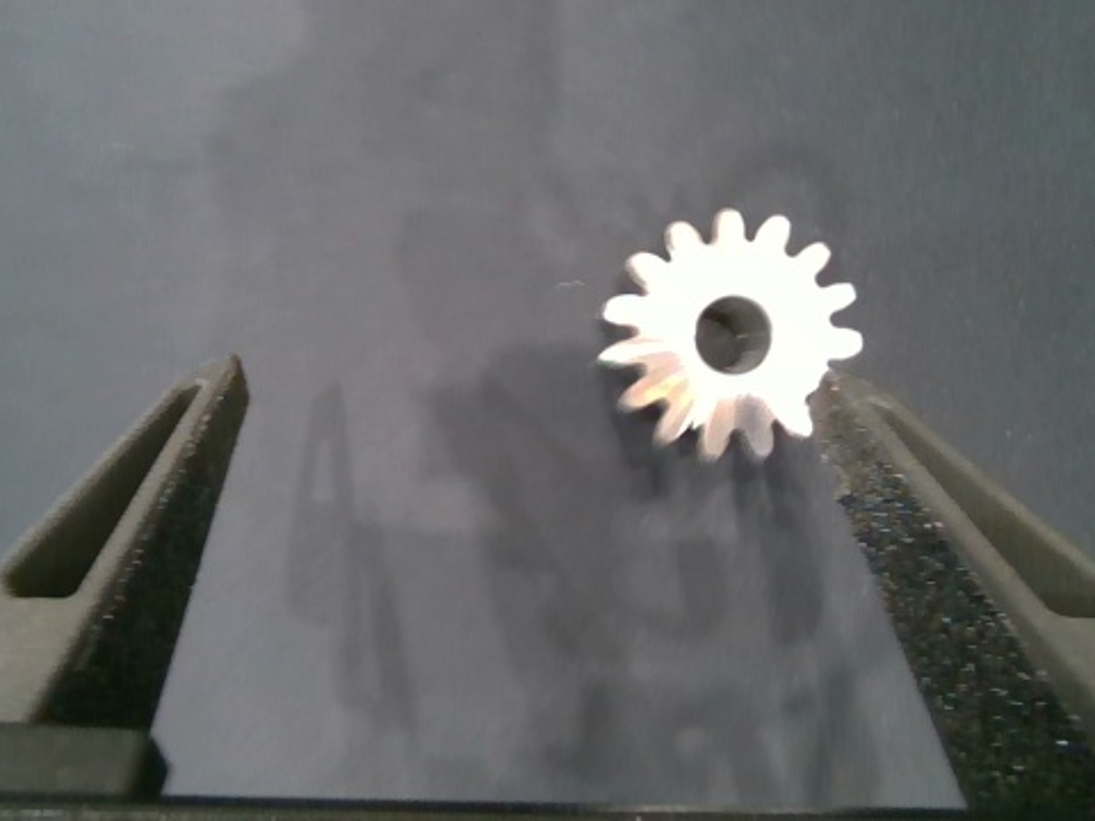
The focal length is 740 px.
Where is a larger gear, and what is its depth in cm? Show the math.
Position in the image: (733, 345)
Edges: (662, 443), (789, 229)
Size in pixels = √((789 − 662)² + (443 − 229)²) = 249 px
Real size ≈ 5.8 cm
Depth = focal length × real size / size in pixels = 740 × 5.8 / 249 = 17.2 cm
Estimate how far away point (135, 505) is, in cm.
9.0
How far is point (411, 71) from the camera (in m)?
0.18
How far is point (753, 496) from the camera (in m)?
0.18
